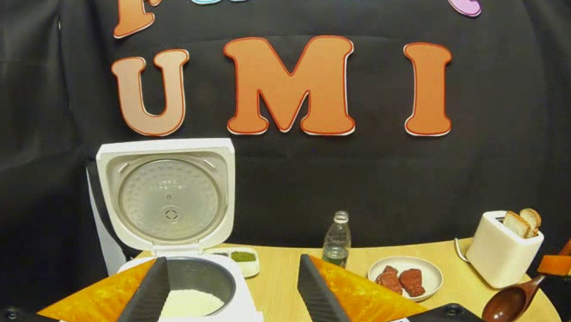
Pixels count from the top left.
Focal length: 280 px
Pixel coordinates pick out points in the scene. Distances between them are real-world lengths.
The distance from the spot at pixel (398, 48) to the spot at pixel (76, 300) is 83.5 centimetres.
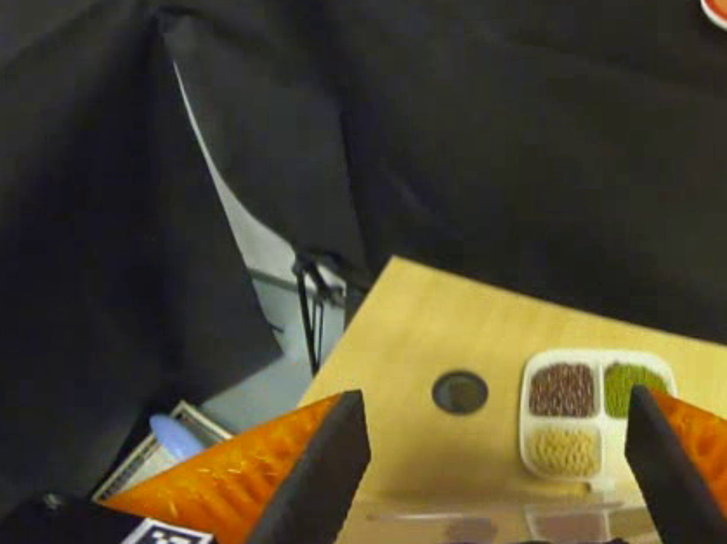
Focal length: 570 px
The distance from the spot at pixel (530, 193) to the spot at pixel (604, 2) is 25.5 centimetres.
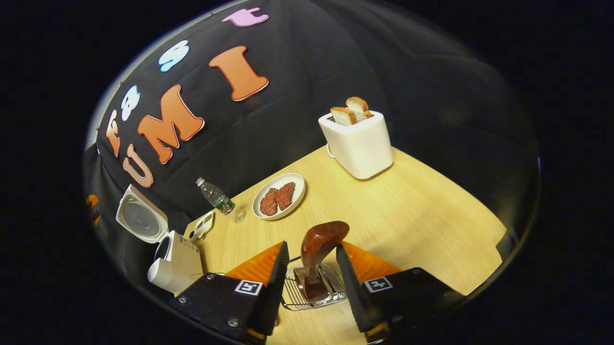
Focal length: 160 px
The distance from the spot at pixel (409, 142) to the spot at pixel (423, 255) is 60.8 centimetres.
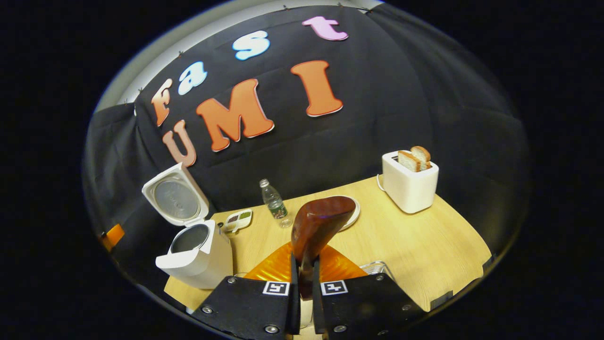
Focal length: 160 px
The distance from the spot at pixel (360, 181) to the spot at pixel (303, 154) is 31.8 centimetres.
